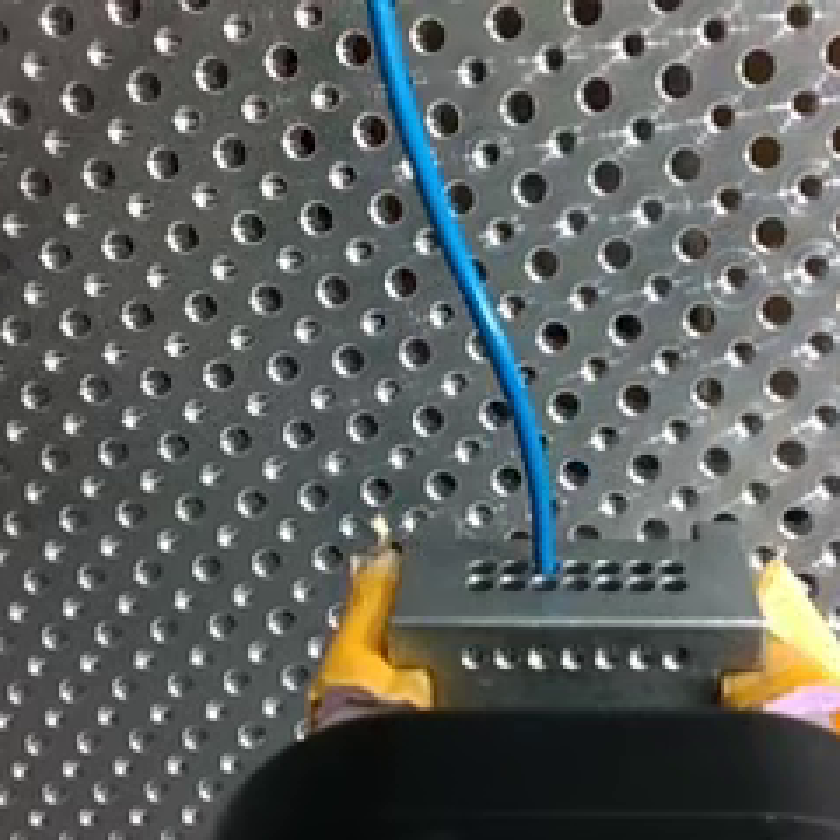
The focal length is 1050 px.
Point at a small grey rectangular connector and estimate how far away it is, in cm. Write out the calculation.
Position in the image: (624, 631)
Endpoints: (393, 616), (761, 616)
Span in the image = 761 - 393 = 368 px
True span ≈ 4.3 cm
Depth = focal length × true span / span in the image = 1050 × 4.3 / 368 = 12.3 cm
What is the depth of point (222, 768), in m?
0.354
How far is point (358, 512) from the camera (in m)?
0.315
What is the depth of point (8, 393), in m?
0.321
